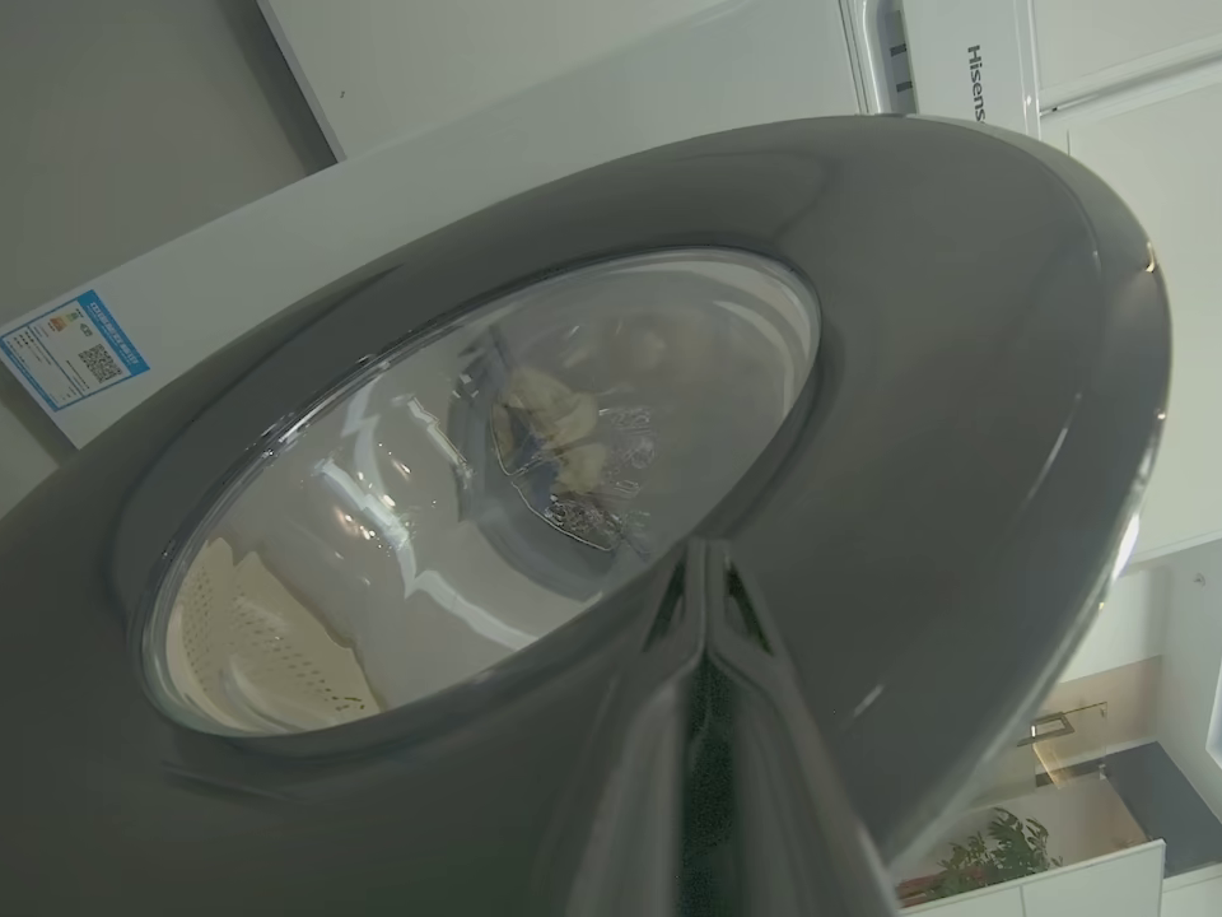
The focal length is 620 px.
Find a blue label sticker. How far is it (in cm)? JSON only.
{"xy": [71, 352], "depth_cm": 44.6}
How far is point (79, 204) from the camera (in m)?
0.496
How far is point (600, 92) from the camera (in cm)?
34.7
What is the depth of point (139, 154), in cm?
56.2
